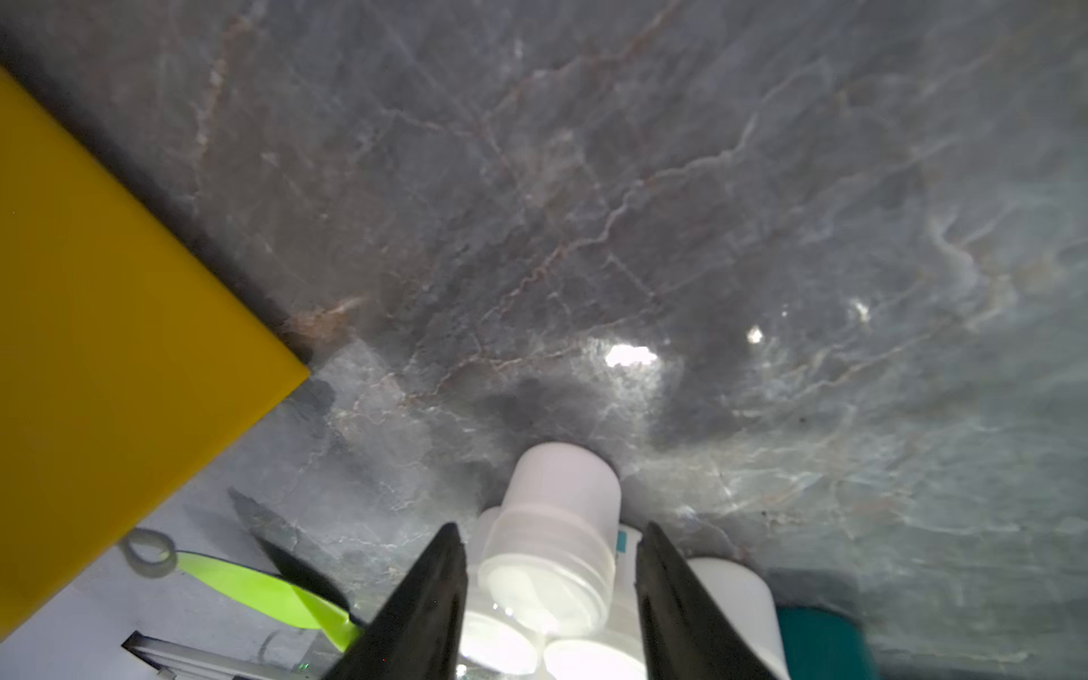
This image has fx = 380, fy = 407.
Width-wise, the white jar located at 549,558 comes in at three centimetres.
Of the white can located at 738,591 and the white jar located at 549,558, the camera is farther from the white can.
